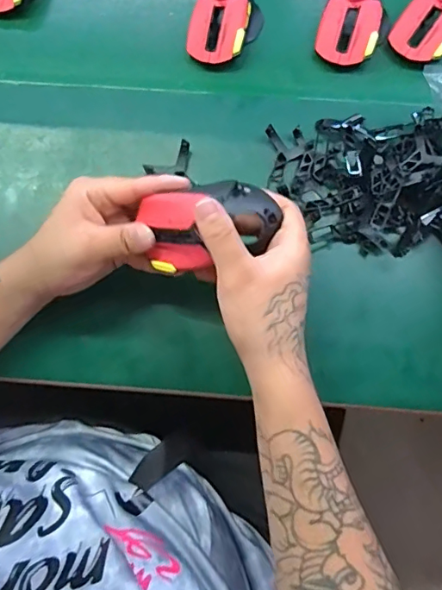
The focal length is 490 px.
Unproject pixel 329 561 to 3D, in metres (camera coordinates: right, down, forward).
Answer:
(0.068, 0.155, 0.344)

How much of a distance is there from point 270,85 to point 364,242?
197 mm

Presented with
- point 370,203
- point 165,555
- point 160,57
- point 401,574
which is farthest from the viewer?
point 401,574

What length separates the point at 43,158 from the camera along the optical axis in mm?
492

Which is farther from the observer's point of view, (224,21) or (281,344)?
(224,21)

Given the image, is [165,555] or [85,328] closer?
[165,555]

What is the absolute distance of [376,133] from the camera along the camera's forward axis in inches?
18.34

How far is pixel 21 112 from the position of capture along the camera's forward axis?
1.633ft

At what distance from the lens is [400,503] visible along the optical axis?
3.771ft

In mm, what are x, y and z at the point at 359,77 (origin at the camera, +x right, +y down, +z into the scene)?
(153, -245, 500)

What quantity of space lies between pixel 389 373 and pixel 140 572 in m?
0.249

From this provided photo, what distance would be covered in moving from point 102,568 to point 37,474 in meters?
0.109

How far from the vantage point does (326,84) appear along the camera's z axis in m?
0.499

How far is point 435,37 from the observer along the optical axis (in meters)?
0.475

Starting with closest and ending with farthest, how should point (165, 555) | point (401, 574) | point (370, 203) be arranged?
point (165, 555) < point (370, 203) < point (401, 574)

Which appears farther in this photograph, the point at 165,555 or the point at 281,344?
the point at 165,555

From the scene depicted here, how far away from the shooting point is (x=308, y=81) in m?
0.500

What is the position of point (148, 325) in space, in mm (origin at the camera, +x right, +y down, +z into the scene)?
(-65, 18, 464)

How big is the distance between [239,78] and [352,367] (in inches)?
12.49

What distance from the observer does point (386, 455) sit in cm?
118.2

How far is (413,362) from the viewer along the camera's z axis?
46.0cm

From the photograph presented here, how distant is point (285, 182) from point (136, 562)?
326mm

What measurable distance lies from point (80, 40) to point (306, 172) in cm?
30.6
